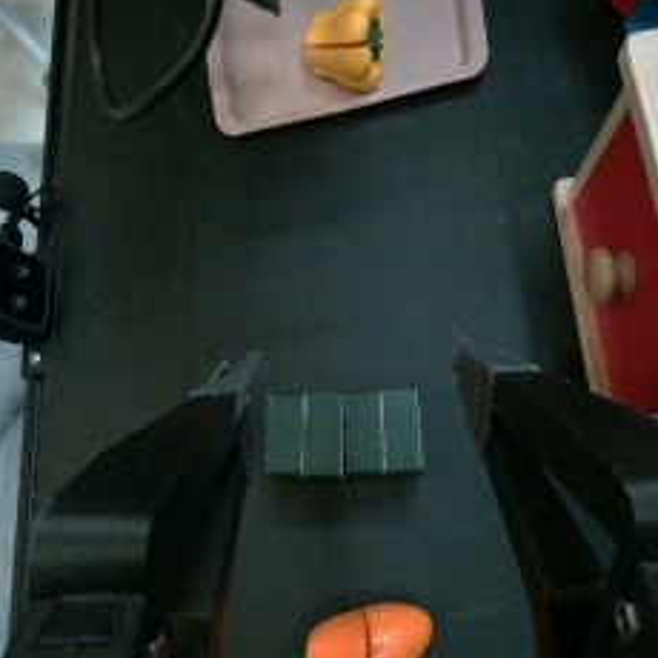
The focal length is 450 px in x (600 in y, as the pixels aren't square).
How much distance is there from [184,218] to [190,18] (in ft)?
0.515

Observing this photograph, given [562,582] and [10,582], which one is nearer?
[562,582]

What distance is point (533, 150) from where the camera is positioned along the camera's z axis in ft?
1.067

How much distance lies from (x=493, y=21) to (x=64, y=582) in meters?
0.403

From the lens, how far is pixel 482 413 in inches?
4.98

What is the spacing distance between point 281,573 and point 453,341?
0.502 feet

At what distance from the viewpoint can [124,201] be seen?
35.4 centimetres

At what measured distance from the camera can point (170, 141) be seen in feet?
1.196

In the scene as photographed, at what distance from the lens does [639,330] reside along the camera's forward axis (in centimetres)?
23.4

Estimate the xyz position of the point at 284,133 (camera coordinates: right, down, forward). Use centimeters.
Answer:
(-3.5, -11.7, 35.4)

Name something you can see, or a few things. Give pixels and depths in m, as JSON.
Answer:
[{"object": "squash", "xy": [344, 38], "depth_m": 0.332}, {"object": "small orange carrot-shaped toy", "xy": [364, 647], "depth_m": 0.229}]

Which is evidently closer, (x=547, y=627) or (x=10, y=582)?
(x=547, y=627)

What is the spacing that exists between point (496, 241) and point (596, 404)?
9.08 inches

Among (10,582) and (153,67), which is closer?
(10,582)

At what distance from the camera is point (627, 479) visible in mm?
72

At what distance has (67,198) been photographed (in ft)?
1.184

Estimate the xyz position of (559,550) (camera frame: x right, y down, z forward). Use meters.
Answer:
(0.054, 0.039, 0.105)

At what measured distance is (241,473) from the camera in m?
0.123
